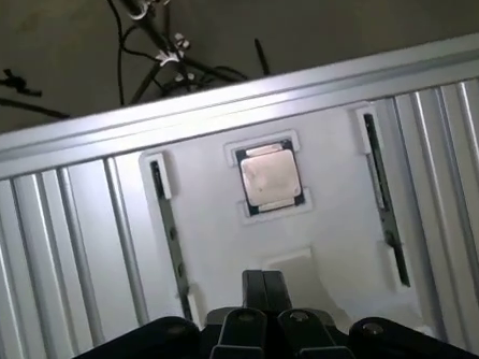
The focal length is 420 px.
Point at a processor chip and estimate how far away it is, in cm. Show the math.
Pixel: (270, 174)
Opposite edges: (263, 146), (277, 209)
Span in pixels = sqrt((277 - 263)^2 + (209 - 146)^2) = 65 px
Real span: about 4.9 cm
Distance from the camera = focal length * real span / span in pixels = 420 * 4.9 / 65 = 31.7 cm
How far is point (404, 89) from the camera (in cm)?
34.5
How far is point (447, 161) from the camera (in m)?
0.346
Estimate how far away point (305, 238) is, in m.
0.331
